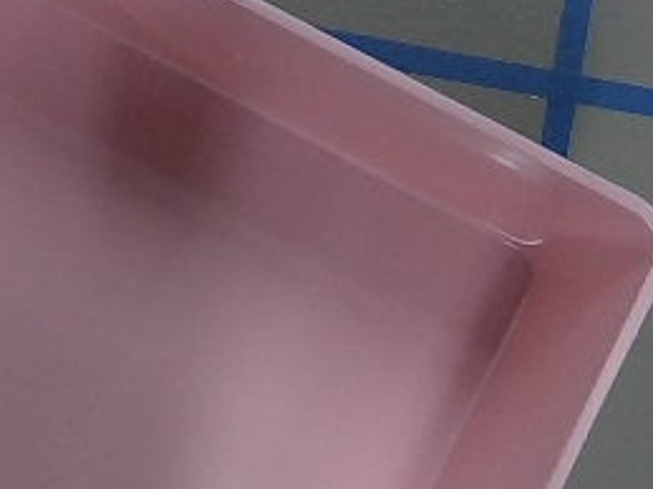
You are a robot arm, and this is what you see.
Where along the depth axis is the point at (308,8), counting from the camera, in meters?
0.406 m

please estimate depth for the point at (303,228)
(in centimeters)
39.5 cm

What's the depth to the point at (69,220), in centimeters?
39.0 cm

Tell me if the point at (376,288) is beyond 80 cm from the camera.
no

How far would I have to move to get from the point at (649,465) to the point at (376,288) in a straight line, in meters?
0.111 m

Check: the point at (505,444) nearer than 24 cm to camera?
no

